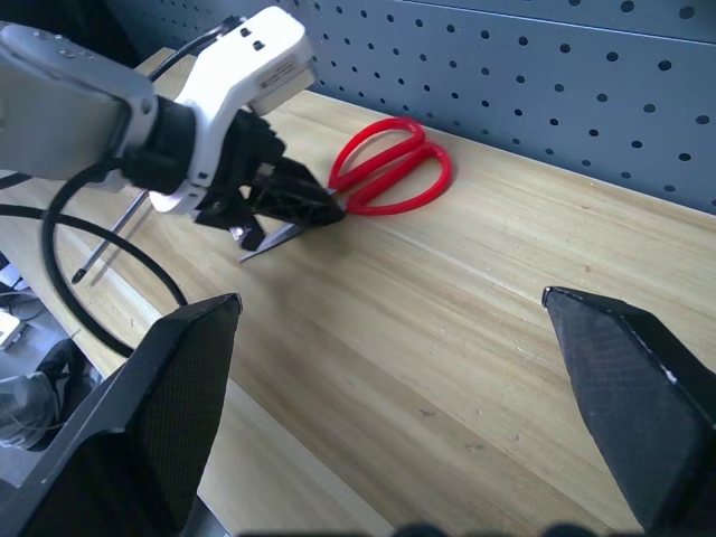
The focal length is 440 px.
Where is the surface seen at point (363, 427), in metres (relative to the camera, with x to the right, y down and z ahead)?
(0.007, 0.083, 0.231)

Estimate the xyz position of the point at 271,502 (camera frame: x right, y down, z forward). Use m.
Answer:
(-0.040, 0.118, 0.221)

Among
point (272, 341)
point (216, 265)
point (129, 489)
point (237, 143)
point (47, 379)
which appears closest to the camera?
point (129, 489)

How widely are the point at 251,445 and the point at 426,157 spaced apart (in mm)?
231

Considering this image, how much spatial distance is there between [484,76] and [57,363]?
1.18 m

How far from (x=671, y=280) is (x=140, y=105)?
0.28 metres

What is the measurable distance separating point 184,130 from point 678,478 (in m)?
0.22

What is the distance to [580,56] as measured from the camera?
235 millimetres

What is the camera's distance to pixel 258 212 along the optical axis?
268 mm

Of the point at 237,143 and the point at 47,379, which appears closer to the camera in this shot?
the point at 237,143

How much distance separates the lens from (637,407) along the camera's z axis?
71 mm

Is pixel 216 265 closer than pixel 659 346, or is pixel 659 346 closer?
pixel 659 346

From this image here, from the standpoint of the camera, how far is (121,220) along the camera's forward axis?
0.37 m

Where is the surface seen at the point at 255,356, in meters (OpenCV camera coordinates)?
(-0.058, 0.053, 0.270)

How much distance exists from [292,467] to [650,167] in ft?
0.87

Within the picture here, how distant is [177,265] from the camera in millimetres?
329

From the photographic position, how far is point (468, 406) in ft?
0.74

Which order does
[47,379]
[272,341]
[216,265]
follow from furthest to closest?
[47,379] → [216,265] → [272,341]

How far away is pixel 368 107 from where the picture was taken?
1.271ft

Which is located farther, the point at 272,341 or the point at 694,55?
the point at 272,341

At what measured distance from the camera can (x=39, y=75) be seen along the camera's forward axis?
0.17 metres

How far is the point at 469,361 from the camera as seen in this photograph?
0.24m

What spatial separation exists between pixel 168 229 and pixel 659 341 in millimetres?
347
